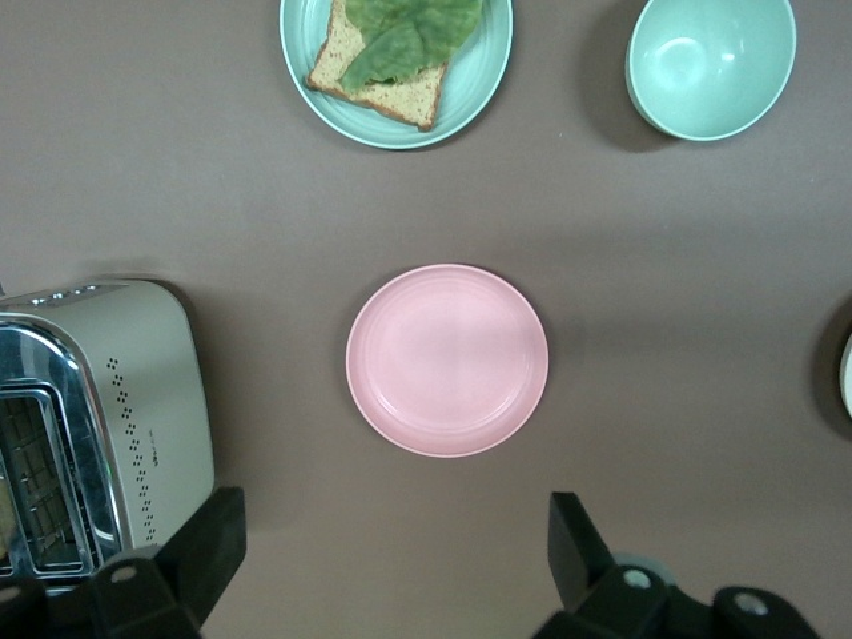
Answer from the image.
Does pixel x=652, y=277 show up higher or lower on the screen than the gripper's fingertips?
Pixel x=652, y=277 is higher in the image.
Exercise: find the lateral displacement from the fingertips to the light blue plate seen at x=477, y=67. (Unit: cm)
Roughly 5.1 centimetres to the right.
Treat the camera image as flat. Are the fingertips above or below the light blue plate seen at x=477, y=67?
In the camera image, the fingertips are below the light blue plate seen at x=477, y=67.
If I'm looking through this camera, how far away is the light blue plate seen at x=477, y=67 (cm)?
Around 45.2 centimetres.
